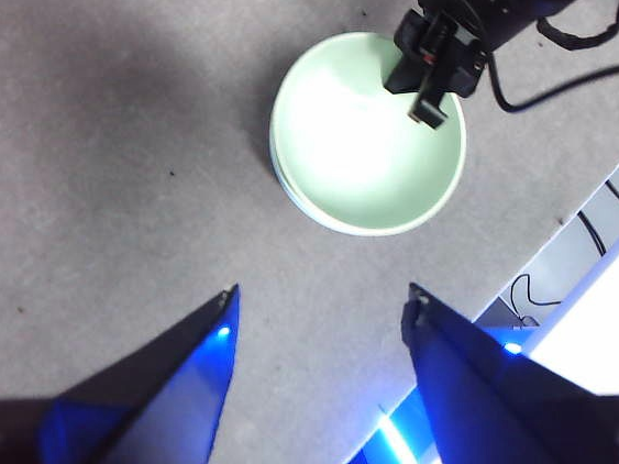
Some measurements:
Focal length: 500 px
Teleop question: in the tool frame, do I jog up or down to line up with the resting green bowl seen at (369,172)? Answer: down
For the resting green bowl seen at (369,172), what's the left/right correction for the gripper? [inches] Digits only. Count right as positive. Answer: 1.6
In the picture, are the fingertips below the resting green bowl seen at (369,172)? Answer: yes
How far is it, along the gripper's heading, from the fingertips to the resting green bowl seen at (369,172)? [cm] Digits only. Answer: 28.2
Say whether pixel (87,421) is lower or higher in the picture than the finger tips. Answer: lower
